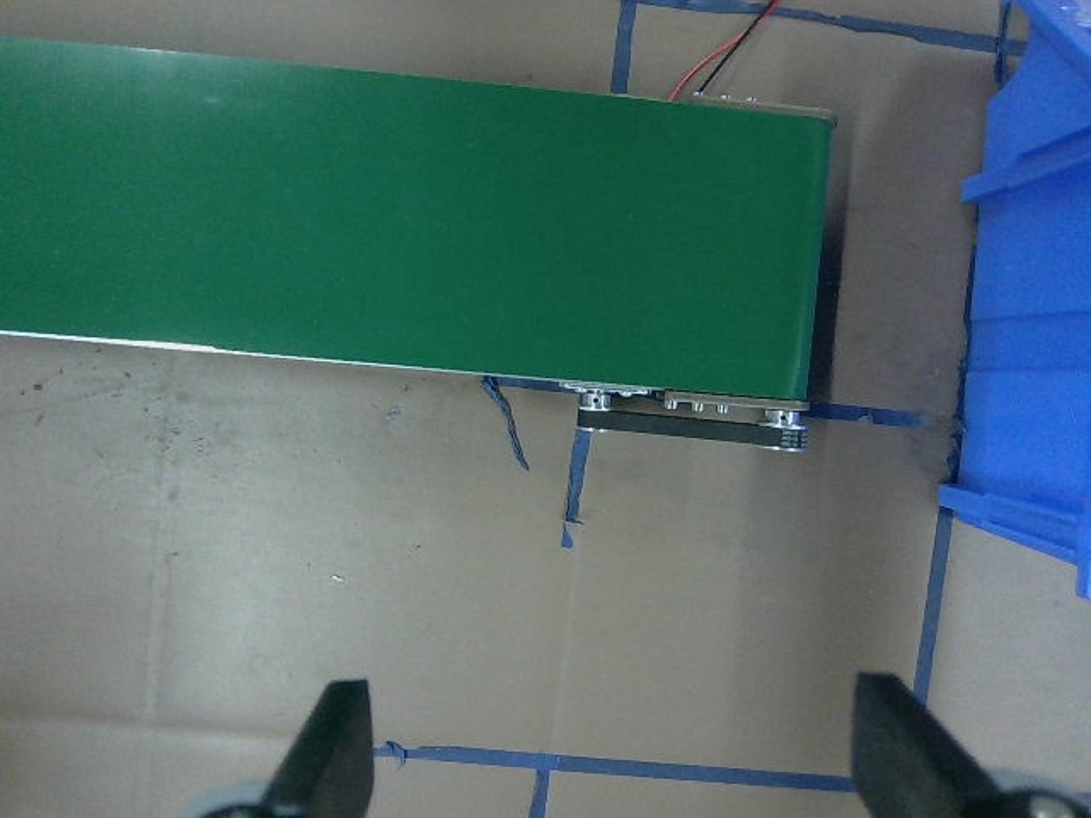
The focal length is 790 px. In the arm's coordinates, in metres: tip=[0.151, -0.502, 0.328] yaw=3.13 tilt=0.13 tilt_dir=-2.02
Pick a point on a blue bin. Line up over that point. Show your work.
Blue bin: at (1025, 472)
Spot straight below the gripper: (541, 507)
Error right in the image ≈ 0.262 m
Error up in the image ≈ 0.019 m
Image right, in the arm's axes = (cos(yaw), sin(yaw)) = (cos(3.13), sin(3.13)) = (-1.000, 0.012)
Image up, in the arm's axes = (-sin(yaw), cos(yaw)) = (-0.012, -1.000)
Move = error right · image right + error up · image up = 0.262 · (-1.000, 0.012) + 0.019 · (-0.012, -1.000) = (-0.262, -0.016) m
Goal = tip + move = (0.151, -0.502) + (-0.262, -0.016) = (-0.111, -0.518) m
Distance to move = √((-0.262)² + (-0.016)²) = 0.262 m
Lined up before moving (within 0.02 m)? 0.262 ≥ 0.02, so no
